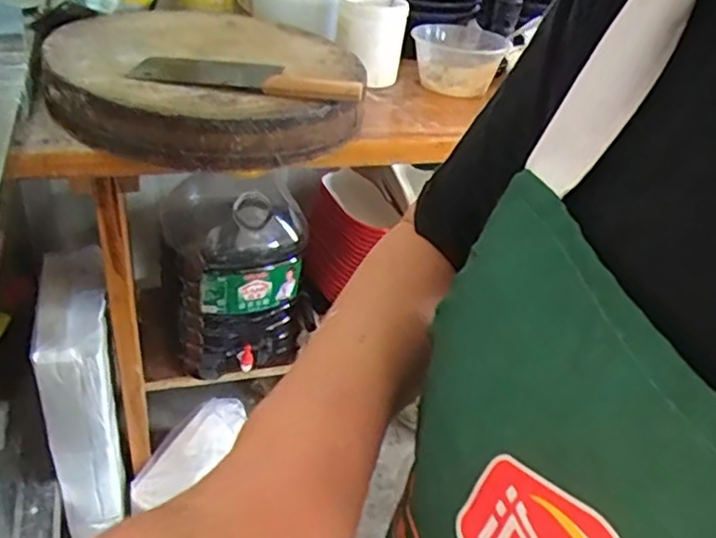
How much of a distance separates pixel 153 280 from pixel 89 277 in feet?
1.664

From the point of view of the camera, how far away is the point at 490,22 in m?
1.242

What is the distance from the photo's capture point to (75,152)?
762 mm

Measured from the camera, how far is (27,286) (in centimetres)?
119.0

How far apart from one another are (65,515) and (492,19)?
113.5 centimetres

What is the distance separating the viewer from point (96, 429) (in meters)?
0.968

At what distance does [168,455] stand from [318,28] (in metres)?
0.842

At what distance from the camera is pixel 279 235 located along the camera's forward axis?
1.149 metres

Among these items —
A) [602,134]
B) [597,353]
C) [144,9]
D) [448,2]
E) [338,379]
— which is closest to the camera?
[597,353]

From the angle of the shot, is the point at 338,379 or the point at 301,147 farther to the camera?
the point at 301,147

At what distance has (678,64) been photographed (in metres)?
0.196

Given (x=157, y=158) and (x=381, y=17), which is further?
(x=381, y=17)

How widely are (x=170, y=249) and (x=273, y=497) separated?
1005 millimetres

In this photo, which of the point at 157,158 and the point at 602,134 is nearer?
the point at 602,134

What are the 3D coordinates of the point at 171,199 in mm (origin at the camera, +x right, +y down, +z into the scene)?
(-363, -134, 1256)

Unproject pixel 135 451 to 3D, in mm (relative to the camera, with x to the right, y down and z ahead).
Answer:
(-388, 318, 1133)

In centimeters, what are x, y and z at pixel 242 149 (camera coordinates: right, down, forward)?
(-13.9, -14.3, 77.7)

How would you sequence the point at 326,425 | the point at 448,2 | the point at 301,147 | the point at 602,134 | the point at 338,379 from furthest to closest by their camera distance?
1. the point at 448,2
2. the point at 301,147
3. the point at 338,379
4. the point at 326,425
5. the point at 602,134

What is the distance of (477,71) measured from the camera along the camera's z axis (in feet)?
3.721

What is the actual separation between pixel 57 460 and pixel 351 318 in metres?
0.838

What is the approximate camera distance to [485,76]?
114.0 centimetres

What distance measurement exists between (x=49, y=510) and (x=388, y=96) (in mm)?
825

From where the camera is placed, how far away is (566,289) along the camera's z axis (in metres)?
0.192
